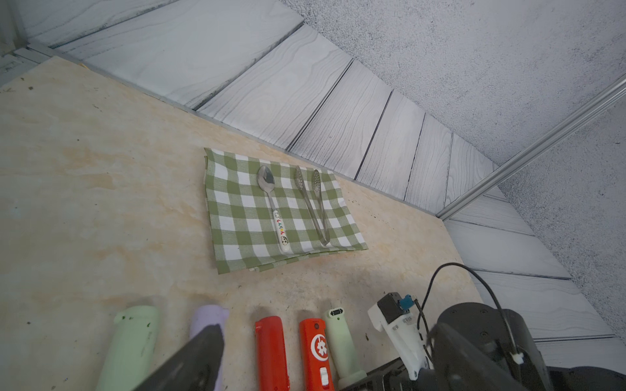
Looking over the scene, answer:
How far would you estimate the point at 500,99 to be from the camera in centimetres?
56.4

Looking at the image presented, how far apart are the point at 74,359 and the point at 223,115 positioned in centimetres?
41.8

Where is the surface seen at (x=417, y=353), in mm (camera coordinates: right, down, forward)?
(112, 159, 255)

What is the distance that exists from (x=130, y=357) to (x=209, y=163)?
265mm

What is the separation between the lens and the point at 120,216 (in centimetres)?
29.0

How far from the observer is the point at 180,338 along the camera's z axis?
0.832 ft

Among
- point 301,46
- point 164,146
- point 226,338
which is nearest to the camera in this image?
point 226,338

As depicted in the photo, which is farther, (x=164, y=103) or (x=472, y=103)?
(x=472, y=103)

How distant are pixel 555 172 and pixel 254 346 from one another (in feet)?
2.943

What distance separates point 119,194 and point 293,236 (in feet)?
0.867

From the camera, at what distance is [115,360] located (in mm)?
197

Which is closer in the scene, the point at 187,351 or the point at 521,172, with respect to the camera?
the point at 187,351

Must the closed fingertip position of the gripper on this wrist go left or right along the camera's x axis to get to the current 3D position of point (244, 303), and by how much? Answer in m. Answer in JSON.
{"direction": "left", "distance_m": 0.109}

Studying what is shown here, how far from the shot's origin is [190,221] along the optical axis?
1.094 feet

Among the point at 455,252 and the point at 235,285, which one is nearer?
the point at 235,285

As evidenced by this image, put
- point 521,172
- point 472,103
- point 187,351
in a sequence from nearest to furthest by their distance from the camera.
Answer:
point 187,351
point 472,103
point 521,172

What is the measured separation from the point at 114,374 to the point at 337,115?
1.751 feet

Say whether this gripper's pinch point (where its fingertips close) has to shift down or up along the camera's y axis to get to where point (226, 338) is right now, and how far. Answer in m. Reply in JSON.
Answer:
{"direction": "down", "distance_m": 0.105}

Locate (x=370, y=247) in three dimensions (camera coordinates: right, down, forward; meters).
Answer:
(0.121, 0.091, 0.530)

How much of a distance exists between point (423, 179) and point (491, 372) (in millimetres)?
731

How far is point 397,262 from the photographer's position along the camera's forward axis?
555 millimetres

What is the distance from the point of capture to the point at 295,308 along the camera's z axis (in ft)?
1.139

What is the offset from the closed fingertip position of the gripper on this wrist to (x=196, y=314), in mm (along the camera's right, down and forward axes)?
(-145, 66, 160)

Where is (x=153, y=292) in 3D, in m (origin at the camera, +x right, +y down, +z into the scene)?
(-0.203, 0.096, 0.264)

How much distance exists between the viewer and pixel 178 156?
384 millimetres

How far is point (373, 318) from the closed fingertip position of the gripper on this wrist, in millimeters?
229

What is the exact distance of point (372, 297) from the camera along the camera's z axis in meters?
0.446
